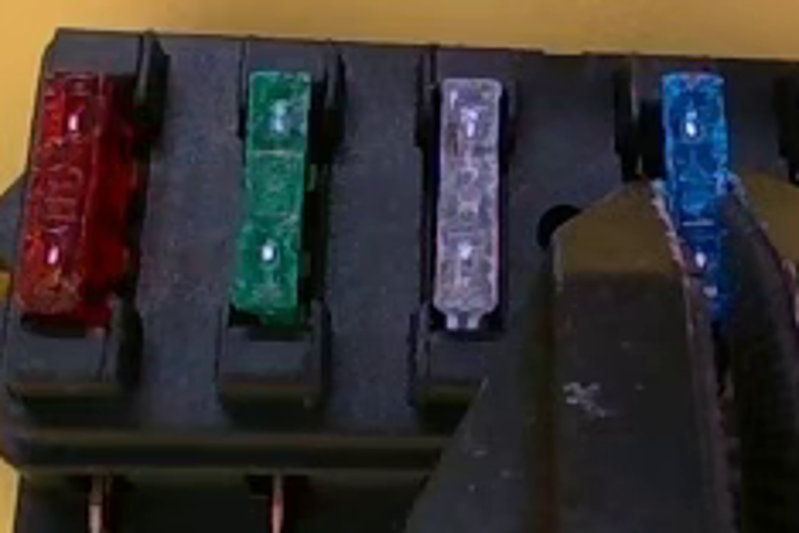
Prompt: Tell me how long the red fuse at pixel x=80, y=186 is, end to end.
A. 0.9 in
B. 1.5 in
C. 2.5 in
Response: A. 0.9 in

